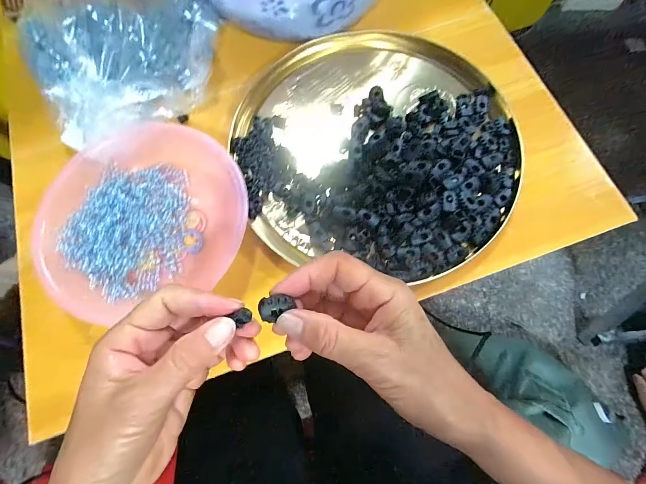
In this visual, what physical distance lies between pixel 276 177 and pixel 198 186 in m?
0.08

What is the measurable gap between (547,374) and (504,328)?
142mm

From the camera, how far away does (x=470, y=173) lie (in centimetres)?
29.9

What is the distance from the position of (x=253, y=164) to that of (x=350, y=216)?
118 millimetres

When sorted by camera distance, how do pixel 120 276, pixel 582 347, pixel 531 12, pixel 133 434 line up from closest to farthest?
pixel 133 434 → pixel 120 276 → pixel 582 347 → pixel 531 12

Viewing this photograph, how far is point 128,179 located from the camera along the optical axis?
304 millimetres

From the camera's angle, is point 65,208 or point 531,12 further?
point 531,12

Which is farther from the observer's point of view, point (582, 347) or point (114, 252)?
point (582, 347)

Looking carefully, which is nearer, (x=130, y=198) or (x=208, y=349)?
(x=208, y=349)

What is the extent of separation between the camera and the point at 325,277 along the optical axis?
182 millimetres

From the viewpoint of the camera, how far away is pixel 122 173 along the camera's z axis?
306 millimetres

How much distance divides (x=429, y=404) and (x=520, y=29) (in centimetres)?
135.5

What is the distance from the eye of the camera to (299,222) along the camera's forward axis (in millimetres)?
299

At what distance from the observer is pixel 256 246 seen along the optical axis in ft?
0.97

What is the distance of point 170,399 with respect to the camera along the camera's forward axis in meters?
0.15

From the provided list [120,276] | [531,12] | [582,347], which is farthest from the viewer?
[531,12]

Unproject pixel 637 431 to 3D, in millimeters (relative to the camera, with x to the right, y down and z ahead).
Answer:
(687, 414, 651)

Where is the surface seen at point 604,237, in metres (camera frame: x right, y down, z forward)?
(0.713, -0.011, 0.754)

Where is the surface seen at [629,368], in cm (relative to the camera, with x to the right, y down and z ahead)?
(69.9, 28.8, 67.8)

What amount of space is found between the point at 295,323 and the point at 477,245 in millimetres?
203

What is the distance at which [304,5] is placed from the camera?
0.987 ft

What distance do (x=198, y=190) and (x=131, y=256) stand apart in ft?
0.30

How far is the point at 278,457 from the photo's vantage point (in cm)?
37.1
